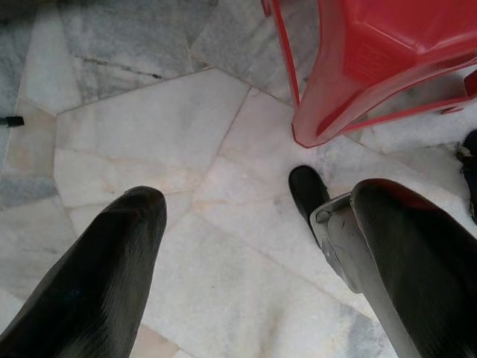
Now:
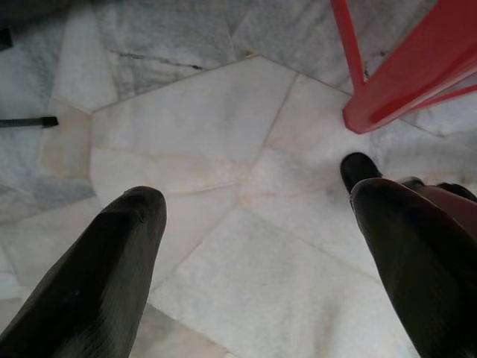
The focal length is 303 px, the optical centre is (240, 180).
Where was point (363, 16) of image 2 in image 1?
[314, 35]
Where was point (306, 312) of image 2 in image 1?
[252, 314]
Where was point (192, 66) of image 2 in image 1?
[152, 75]
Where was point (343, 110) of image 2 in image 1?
[291, 123]
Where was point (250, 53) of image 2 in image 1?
[207, 65]
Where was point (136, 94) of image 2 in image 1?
[99, 99]
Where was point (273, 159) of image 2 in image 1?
[225, 168]
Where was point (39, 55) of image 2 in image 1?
[6, 56]
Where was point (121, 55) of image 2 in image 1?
[85, 60]
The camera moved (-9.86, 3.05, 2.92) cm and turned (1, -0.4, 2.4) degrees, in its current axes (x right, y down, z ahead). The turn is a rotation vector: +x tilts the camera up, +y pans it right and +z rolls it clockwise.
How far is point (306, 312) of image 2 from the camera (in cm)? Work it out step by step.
Match in image 1: (252, 314)
Lens distortion: small
Corrected for the turn = (252, 314) rotated by (-1, 0.4, -2.4) degrees = (260, 320)
Shift in x = 260 - 306 = -46 px
Pixels from centre = 260 - 240 = 20 px
Depth = (focal length × move right - pixels from centre × move ahead) / shift = (303 × (-9.86) - 20 × 2.92) / (-46) = (-2987.58 - 58.4) / (-46) = -3045.98 / (-46) = 66.2 cm
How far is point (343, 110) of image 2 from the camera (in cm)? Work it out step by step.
Match in image 1: (291, 123)
Lens distortion: small
Corrected for the turn = (291, 123) rotated by (-1, 0.4, -2.4) degrees = (291, 126)
Shift in x = 291 - 343 = -52 px
Pixels from centre = 291 - 240 = 51 px
Depth = (focal length × move right - pixels from centre × move ahead) / shift = (303 × (-9.86) - 51 × 2.92) / (-52) = (-2987.58 - 148.92) / (-52) = -3136.5 / (-52) = 60.3 cm
